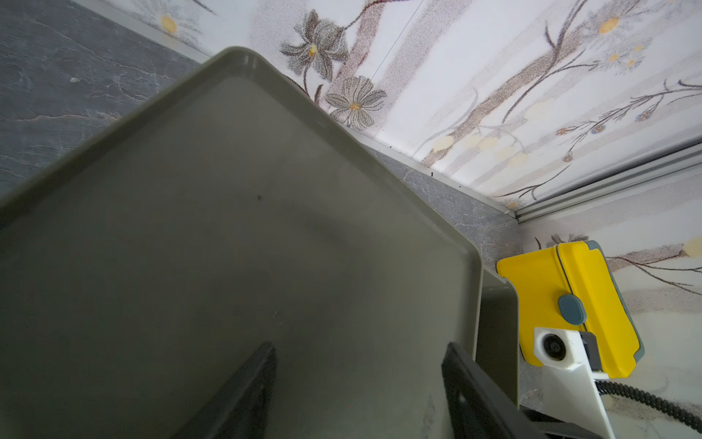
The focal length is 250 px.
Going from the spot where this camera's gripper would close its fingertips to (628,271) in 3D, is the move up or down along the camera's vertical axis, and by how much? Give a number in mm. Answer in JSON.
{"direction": "down", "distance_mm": 64}

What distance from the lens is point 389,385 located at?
0.123 meters

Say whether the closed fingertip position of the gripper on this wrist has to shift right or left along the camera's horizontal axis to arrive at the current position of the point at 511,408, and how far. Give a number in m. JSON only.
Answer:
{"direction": "right", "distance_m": 0.040}

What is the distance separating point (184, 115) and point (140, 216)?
1.92 inches

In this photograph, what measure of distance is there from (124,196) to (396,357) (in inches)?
5.50

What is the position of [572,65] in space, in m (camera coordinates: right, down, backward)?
(0.334, -0.219, -0.379)

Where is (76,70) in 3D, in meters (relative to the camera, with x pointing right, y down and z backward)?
(-0.299, -0.146, -0.261)

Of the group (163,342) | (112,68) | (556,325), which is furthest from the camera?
(556,325)

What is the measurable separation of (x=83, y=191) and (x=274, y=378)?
0.315 ft

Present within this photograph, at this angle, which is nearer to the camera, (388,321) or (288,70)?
(388,321)

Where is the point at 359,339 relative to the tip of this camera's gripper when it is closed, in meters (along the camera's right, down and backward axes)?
(0.001, 0.008, -0.029)

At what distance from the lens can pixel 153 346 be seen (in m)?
0.085

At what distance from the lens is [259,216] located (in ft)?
0.388

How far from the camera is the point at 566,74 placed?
1.283ft

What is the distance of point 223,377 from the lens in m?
0.092

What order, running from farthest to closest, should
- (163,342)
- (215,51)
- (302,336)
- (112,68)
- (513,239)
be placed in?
(513,239), (215,51), (112,68), (302,336), (163,342)

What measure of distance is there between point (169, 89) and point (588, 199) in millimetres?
842

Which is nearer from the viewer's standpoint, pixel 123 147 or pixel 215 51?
pixel 123 147

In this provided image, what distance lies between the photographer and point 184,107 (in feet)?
0.381

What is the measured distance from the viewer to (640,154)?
53.5 centimetres

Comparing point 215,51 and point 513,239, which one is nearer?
point 215,51

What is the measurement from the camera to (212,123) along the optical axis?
121mm

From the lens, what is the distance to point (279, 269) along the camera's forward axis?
11.5 cm

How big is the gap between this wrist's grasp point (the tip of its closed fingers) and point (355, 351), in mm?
28

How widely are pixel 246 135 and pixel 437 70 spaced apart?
0.369 m

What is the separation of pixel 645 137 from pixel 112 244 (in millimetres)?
800

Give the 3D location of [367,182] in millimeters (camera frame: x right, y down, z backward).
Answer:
(8, -21, -162)
